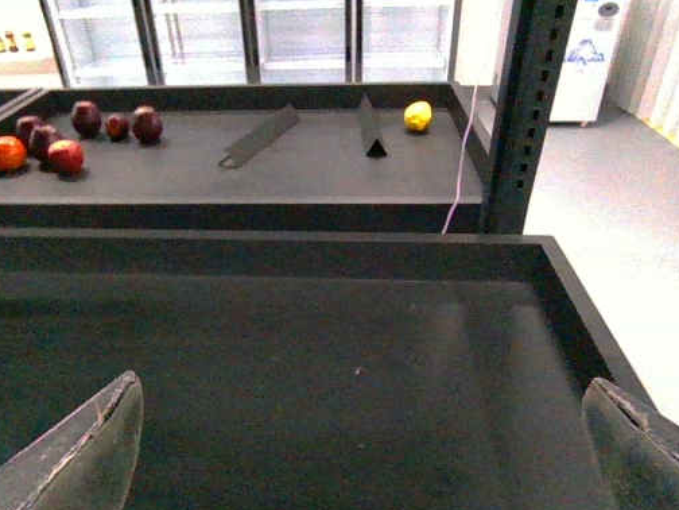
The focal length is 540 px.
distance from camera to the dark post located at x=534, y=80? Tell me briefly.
In camera coordinates, the dark post located at x=534, y=80 has a depth of 70.4 centimeters.
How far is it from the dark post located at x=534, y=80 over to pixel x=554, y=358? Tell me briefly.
distance from the dark post located at x=534, y=80 to pixel x=554, y=358 is roughly 35.7 centimeters
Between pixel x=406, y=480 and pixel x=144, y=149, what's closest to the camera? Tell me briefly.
Of pixel x=406, y=480 and pixel x=144, y=149, the lower depth value goes to pixel x=406, y=480.
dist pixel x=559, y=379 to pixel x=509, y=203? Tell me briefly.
As the crow flies, pixel x=559, y=379 to pixel x=509, y=203 is 27.8 centimeters.
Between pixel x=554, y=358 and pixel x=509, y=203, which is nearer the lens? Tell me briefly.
Looking at pixel x=509, y=203 and pixel x=554, y=358, the camera sits closer to pixel x=554, y=358.
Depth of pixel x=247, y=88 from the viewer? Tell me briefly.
The z-distance from the camera to pixel x=247, y=88 is 153.8 centimeters.
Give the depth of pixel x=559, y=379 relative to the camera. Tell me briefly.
Pixel x=559, y=379 lies at roughly 65.6 centimeters from the camera.
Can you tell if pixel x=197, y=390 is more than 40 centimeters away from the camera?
Yes
